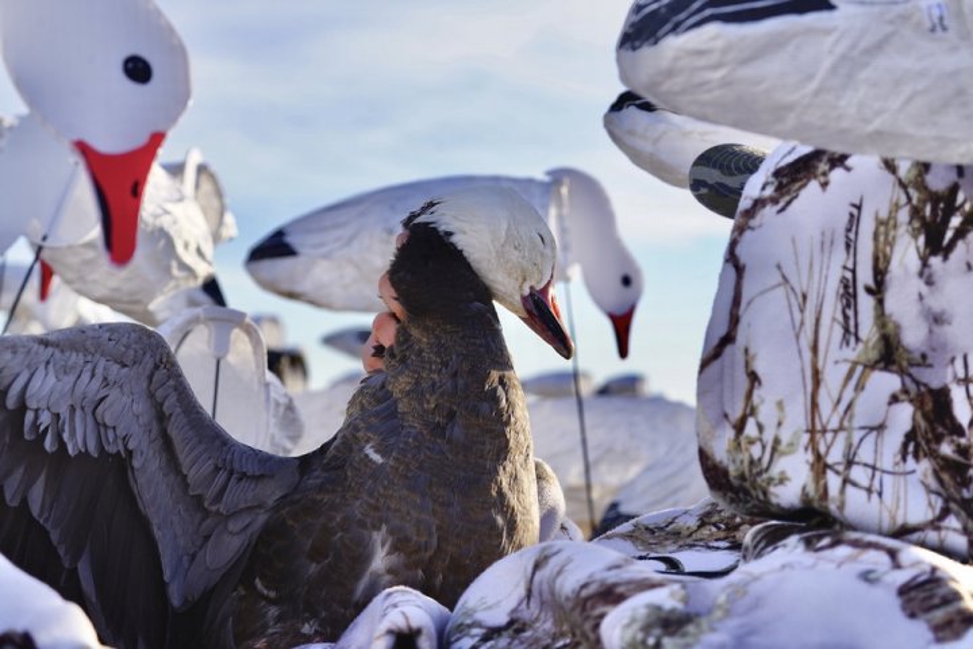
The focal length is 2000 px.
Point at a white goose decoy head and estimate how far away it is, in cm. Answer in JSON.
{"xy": [597, 249], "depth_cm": 326.8}
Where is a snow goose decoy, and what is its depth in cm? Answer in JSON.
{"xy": [370, 231], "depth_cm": 292.9}
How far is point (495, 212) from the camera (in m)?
1.58
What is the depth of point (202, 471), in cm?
161.2
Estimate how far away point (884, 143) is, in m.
1.36
